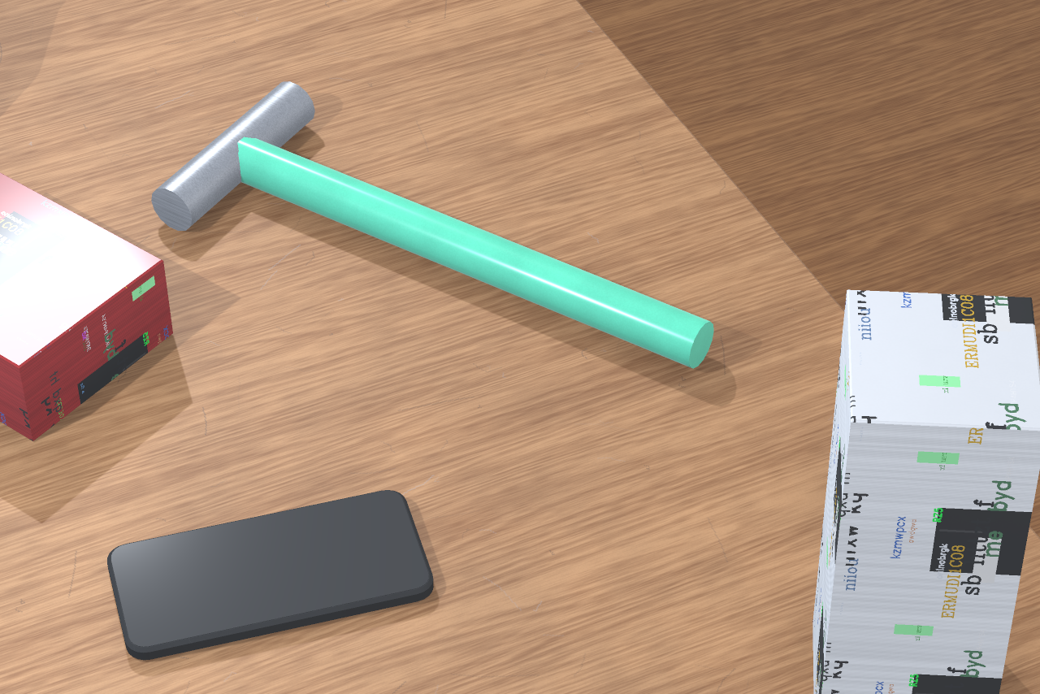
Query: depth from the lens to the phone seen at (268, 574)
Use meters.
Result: 1.17 m
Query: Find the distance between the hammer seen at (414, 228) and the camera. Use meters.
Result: 1.32 m
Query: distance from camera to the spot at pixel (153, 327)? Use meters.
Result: 1.28 m
